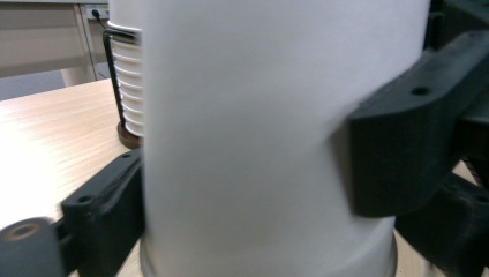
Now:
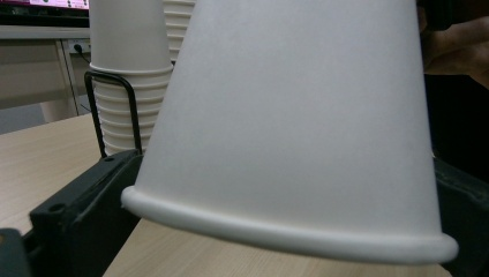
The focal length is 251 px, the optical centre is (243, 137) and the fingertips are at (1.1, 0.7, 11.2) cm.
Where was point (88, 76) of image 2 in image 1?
[106, 35]
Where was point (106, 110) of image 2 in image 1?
[125, 72]
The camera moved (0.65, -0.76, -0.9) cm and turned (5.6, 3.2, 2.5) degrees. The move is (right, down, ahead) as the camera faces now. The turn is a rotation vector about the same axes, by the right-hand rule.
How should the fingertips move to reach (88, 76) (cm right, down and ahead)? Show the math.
Match in image 1: (106, 35)
Lens distortion: small
With the camera's turn undone = (106, 35) rotated by (-5.6, -3.2, -2.5) degrees = (88, 66)
Disparity in y = 66 - 76 = -10 px
Pixels from centre = 66 - 137 = -71 px
Depth = (focal length * move down - pixels from centre * move ahead) / disparity = (251 * (-0.76) - (-71) * (-0.9)) / (-10) = (-190.76 - 63.9) / (-10) = -254.66 / (-10) = 25.5 cm
Right of the camera ~ -15.9 cm
Down from the camera ~ -6.3 cm
From the fingertips = (right, down, depth) - fingertips = (-15.9, -6.3, 25.5) - (1.1, 0.7, 11.2) = (-17.0, -7.0, 14.3) cm
Between the fingers? no
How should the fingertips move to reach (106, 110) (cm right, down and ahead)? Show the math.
Match in image 1: (125, 72)
Lens distortion: small
With the camera's turn undone = (125, 72) rotated by (-5.6, -3.2, -2.5) degrees = (108, 102)
Disparity in y = 102 - 110 = -8 px, too small to triangulate
Estimated depth ~ 25.0 cm
Right of the camera = (x - centre x) * depth / focal length = (106 - 243) * 25.0 / 251 = -13.6 cm
Down from the camera = (y - centre y) * depth / focal length = (110 - 137) * 25.0 / 251 = -2.7 cm
From the fingertips = (right, down, depth) - fingertips = (-13.6, -2.7, 25.0) - (1.1, 0.7, 11.2) = (-14.7, -3.4, 13.8) cm
Between the fingers? no
